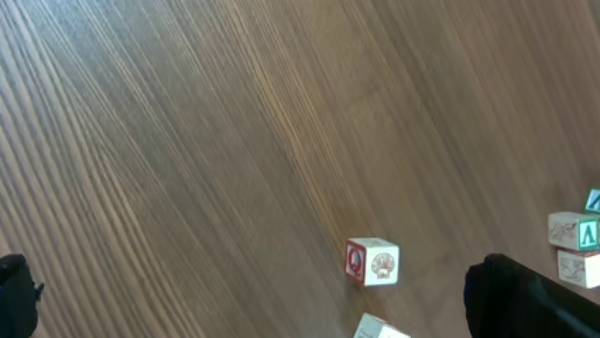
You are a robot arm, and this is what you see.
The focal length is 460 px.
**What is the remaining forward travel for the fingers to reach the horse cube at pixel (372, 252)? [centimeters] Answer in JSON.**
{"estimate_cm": 19.8}

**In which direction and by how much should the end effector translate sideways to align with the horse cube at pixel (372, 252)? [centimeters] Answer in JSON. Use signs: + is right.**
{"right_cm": 8.8}

